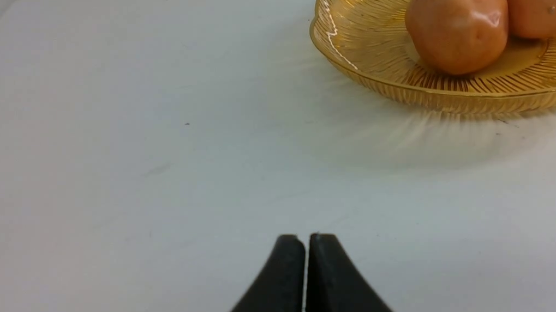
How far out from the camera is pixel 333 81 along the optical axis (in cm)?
38.6

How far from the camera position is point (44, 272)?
0.30 meters

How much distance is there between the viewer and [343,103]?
0.36m

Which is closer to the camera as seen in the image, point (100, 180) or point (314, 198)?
point (314, 198)

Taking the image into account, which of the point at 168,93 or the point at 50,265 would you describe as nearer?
the point at 50,265

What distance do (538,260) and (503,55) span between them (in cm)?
17.2

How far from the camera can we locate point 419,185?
0.956 ft

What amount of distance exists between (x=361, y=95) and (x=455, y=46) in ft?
0.26

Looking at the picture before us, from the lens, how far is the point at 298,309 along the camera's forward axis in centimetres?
8.8

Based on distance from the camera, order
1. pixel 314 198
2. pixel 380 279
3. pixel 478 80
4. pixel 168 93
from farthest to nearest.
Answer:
pixel 168 93
pixel 478 80
pixel 314 198
pixel 380 279

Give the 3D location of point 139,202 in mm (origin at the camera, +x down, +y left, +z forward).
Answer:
(31, 90, 327)

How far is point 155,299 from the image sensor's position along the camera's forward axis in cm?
27.0

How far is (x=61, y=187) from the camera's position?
0.35 meters

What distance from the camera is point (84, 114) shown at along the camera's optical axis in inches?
16.43

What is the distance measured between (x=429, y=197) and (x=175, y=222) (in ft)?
0.50

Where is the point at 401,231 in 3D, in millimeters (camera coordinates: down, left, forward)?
(42, -68, 270)

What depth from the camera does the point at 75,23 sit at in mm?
559

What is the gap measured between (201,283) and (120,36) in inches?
13.16

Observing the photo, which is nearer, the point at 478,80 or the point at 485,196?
the point at 485,196

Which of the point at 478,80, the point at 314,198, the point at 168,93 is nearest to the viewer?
the point at 314,198

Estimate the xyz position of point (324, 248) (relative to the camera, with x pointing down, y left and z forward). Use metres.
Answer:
(0.020, -0.010, 0.107)

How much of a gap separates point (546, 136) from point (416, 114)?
0.08 meters

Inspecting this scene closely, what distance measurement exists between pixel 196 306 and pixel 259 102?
17.6 centimetres
